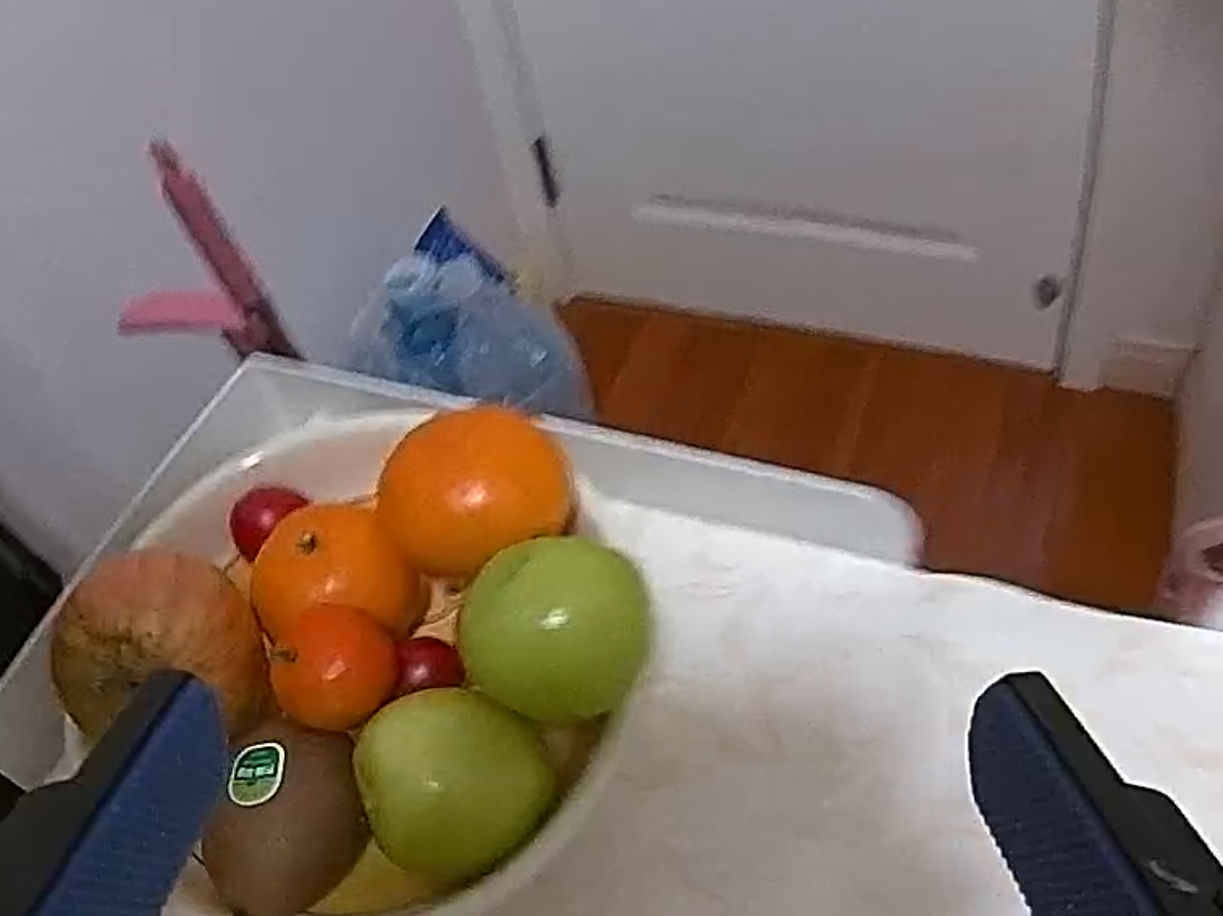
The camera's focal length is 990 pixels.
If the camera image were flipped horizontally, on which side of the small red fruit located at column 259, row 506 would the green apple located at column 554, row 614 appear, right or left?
left
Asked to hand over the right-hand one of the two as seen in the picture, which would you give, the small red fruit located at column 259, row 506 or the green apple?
the green apple
